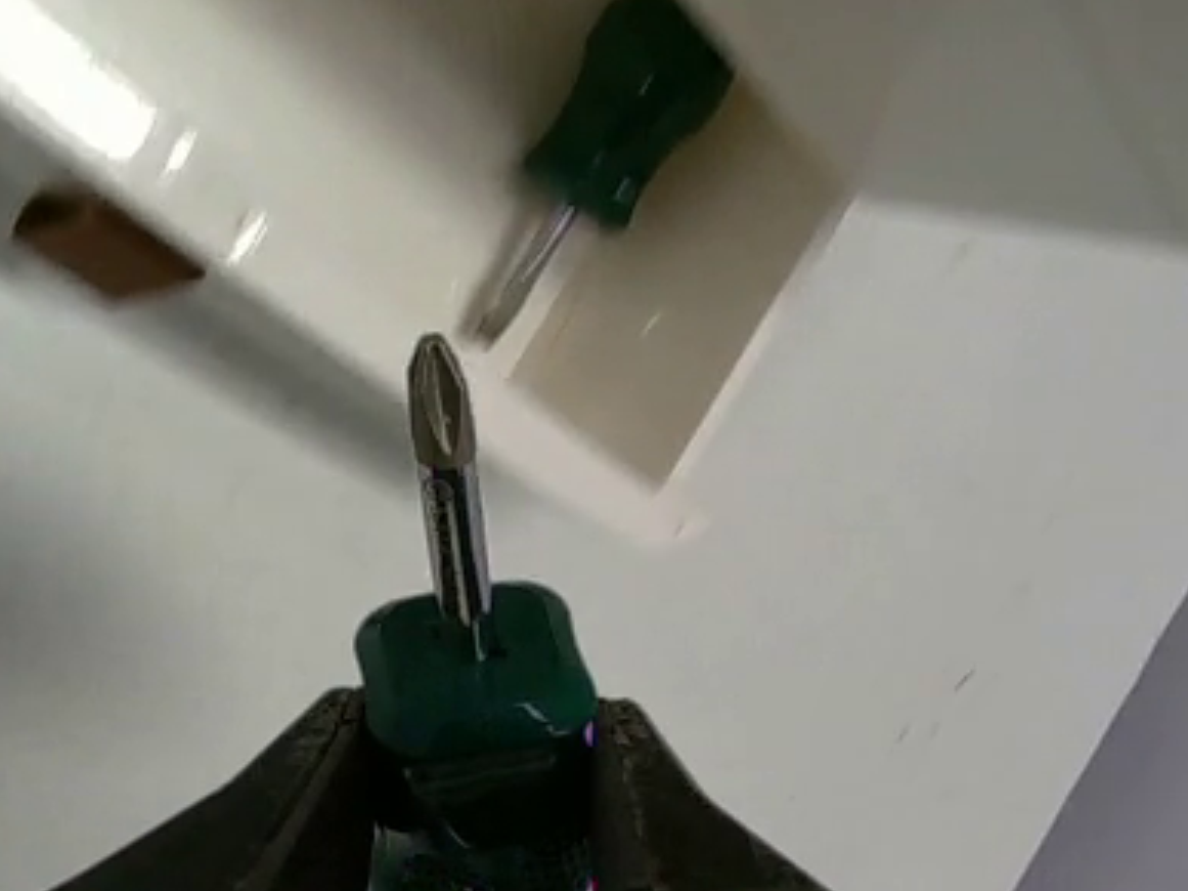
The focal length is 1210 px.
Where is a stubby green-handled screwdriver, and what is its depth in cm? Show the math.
Position in the image: (649, 90)
Edge pixels: (539, 138), (633, 212)
Size in pixels = sqrt((633 - 539)**2 + (212 - 138)**2) = 120 px
True size ~ 2.8 cm
Depth = focal length * true size / size in pixels = 1210 * 2.8 / 120 = 28.2 cm
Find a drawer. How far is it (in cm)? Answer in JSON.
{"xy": [287, 50], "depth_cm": 25.5}
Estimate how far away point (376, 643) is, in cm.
13.5
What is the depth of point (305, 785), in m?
0.109
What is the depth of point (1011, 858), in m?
0.626
